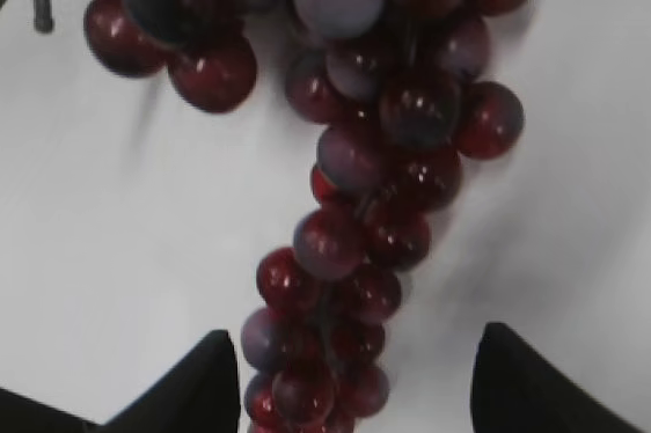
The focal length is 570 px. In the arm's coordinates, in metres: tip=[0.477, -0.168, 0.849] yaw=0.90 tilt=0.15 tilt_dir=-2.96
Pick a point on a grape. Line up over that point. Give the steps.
Grape: at (492, 120)
Where the gripper would land: (366, 321)
Error right in the image ≈ 0.027 m
Error up in the image ≈ 0.051 m
Image right, in the arm's axes = (cos(yaw), sin(yaw)) = (cos(0.90), sin(0.90)) = (0.622, 0.783)
Image up, in the arm's axes = (-sin(yaw), cos(yaw)) = (-0.783, 0.622)
Move = error right × image right + error up × image up = 0.027 × (0.622, 0.783) + 0.051 × (-0.783, 0.622) = (-0.023, 0.053) m
Goal = tip + move = (0.477, -0.168) + (-0.023, 0.053) = (0.454, -0.115) m
Distance to move = √((-0.023)² + 0.053²) = 0.058 m
Lined up already (within 0.02 m)? 0.058 ≥ 0.02, so no
